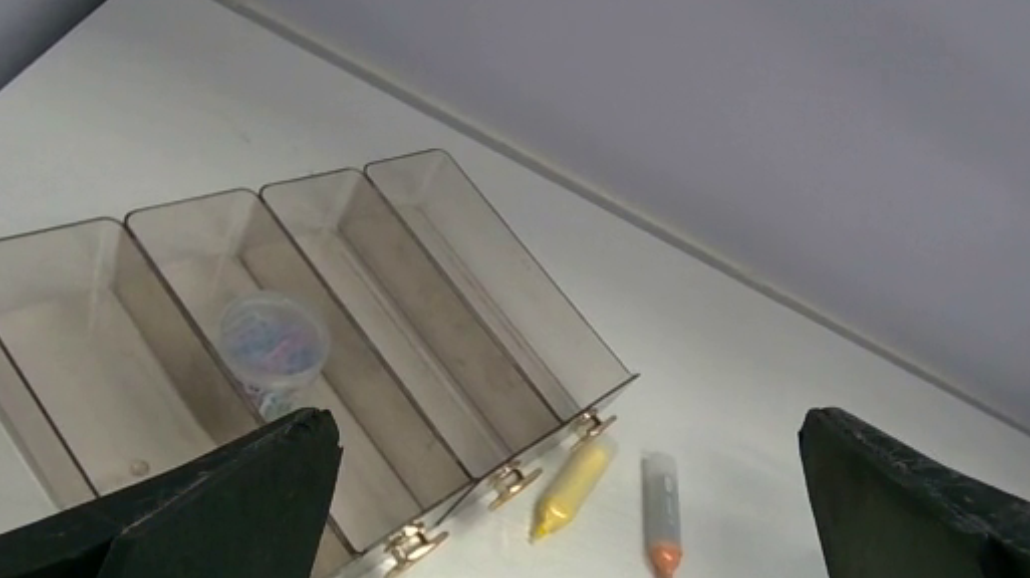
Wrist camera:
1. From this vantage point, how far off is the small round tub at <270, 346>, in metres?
0.424 metres.
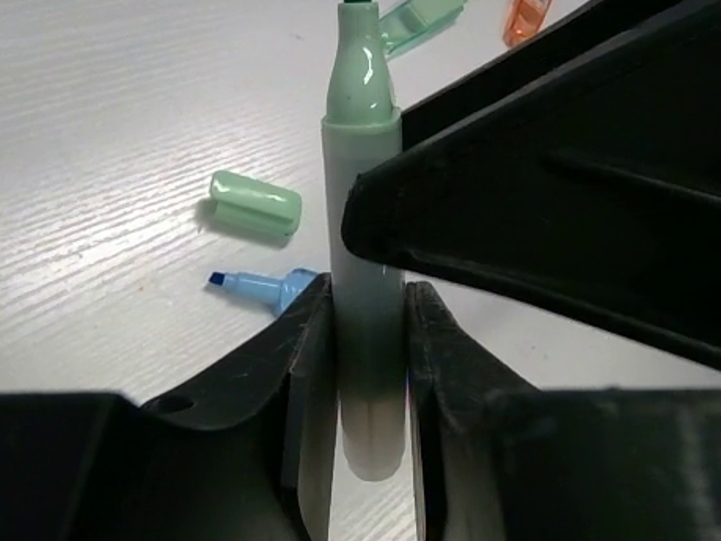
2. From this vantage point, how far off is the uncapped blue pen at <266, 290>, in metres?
0.273 metres.
